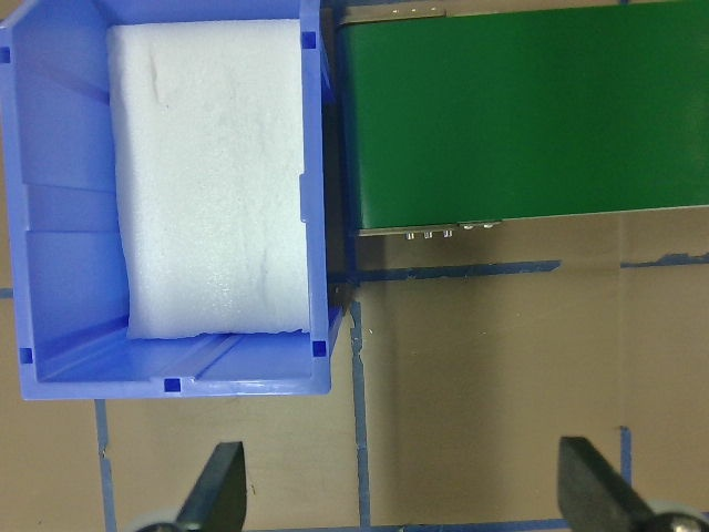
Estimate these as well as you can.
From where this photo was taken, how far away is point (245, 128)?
around 16.6 inches

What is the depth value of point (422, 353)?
around 17.9 inches

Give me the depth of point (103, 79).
around 16.5 inches

